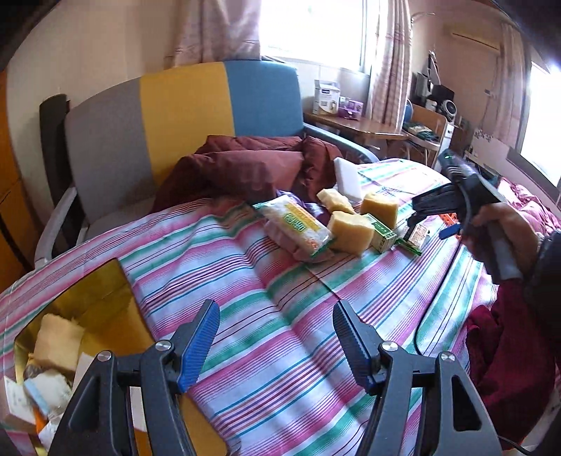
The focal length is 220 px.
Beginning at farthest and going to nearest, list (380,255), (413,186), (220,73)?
(220,73)
(413,186)
(380,255)

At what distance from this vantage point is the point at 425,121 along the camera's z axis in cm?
146.2

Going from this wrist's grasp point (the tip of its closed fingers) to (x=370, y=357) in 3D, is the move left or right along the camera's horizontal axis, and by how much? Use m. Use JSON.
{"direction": "right", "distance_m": 0.035}

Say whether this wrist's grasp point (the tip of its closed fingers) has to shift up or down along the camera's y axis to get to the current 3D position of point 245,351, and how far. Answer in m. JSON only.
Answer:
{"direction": "down", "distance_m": 0.075}

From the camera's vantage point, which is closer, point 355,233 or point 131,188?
point 355,233

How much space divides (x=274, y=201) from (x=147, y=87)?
754 mm

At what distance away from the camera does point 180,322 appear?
218mm

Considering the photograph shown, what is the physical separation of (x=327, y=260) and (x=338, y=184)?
18.7 cm

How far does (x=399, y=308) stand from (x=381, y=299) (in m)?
0.03

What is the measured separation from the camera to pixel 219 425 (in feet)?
0.46

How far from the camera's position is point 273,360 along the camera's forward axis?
0.19m

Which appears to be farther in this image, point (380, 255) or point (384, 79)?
point (384, 79)

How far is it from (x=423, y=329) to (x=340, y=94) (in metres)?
1.40

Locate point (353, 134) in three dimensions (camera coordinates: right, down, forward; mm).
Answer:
(380, -538, 916)

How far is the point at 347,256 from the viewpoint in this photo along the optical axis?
0.992 ft

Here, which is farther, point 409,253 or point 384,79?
point 384,79

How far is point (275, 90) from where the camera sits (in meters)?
0.77

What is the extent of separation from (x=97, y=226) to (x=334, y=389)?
905 millimetres

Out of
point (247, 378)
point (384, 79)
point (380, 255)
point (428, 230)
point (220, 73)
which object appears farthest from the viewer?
point (384, 79)

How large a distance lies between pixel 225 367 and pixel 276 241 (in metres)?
0.18

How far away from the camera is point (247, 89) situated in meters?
0.72

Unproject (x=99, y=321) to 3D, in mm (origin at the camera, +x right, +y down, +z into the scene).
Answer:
(-238, 103, 202)

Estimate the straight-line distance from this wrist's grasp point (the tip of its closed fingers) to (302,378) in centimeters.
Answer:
11.1

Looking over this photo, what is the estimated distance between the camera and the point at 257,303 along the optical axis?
0.24 metres

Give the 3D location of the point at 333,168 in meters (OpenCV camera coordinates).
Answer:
(0.119, -0.158, 0.423)

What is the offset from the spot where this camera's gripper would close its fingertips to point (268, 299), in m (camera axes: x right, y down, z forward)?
(-0.009, 0.031, 0.122)

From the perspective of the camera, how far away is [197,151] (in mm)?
663
